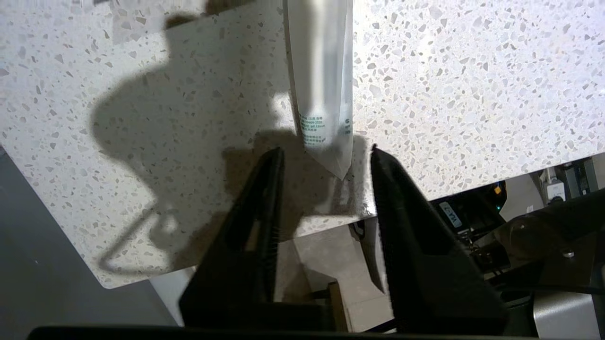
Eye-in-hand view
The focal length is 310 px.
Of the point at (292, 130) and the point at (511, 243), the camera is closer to the point at (292, 130).
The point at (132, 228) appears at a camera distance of 20.5 cm.
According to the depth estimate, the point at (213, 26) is 16.1 cm from the camera.
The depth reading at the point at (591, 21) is 16.8 cm.
